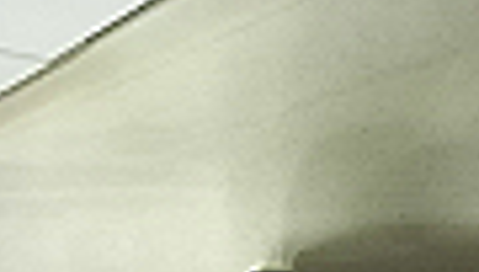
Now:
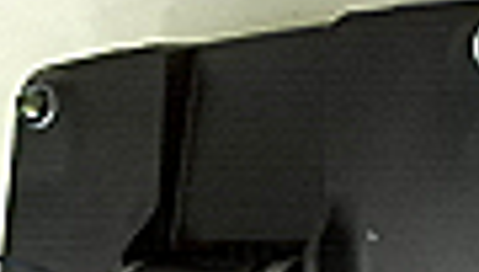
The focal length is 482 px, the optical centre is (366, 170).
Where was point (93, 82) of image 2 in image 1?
out of view
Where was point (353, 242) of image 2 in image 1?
out of view
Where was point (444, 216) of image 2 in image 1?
out of view
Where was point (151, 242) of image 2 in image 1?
out of view
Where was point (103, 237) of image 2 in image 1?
out of view
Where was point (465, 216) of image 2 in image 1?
out of view
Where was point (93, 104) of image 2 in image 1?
out of view
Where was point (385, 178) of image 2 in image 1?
out of view
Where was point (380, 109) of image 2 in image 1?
out of view
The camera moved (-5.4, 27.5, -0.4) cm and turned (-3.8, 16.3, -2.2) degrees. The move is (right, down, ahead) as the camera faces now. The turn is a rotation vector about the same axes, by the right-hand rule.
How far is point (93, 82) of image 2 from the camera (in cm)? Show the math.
In image 1: out of view, so can't triangulate
Estimated depth ≈ 56.0 cm
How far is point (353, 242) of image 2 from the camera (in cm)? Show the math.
In image 1: out of view, so can't triangulate
Estimated depth ≈ 43.2 cm
